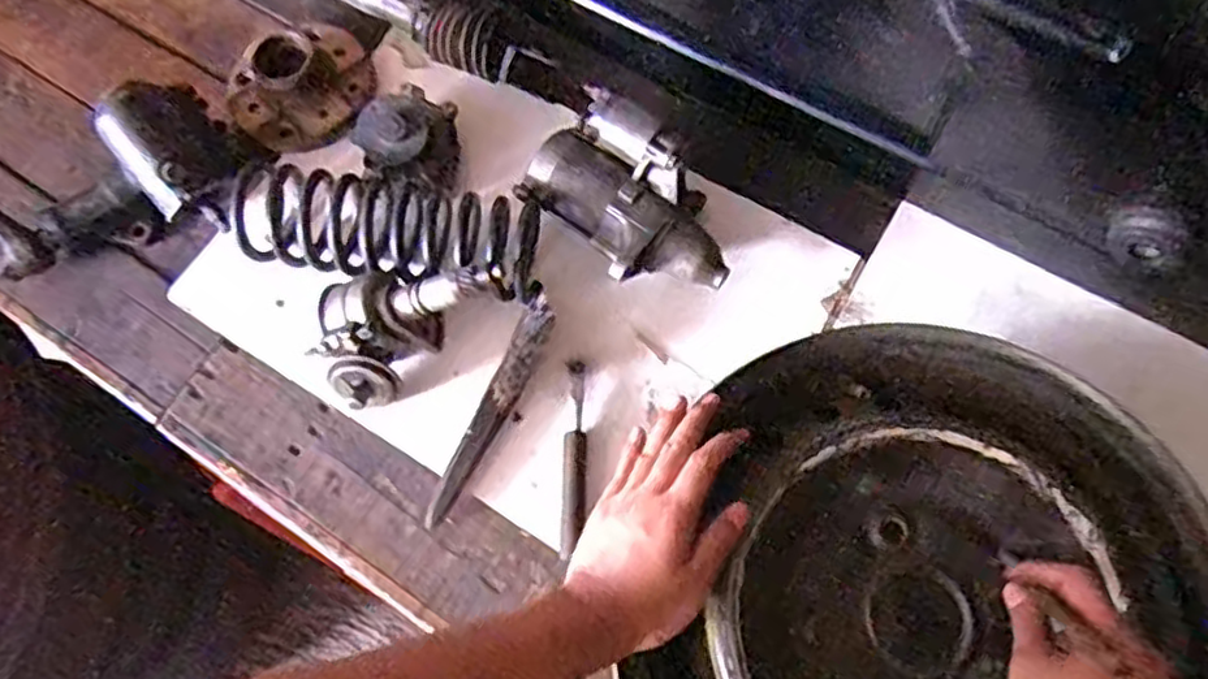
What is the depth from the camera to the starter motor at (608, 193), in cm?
72.5
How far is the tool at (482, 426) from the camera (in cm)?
69.9
